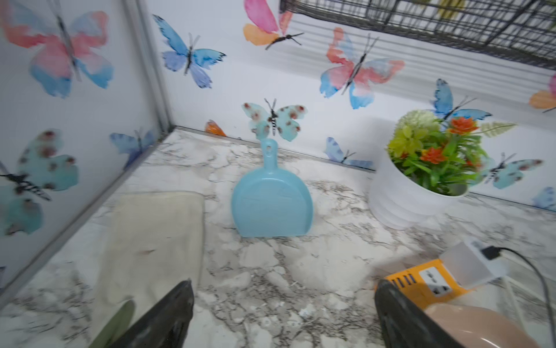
- left/right distance from the fingertips to the potted plant at (433, 155)
[m] Round it. Format: JSON Count right as positive.
- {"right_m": 0.20}
- Report the depth value at the potted plant at (433, 155). [m] Round it. Format: JSON
- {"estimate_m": 0.26}
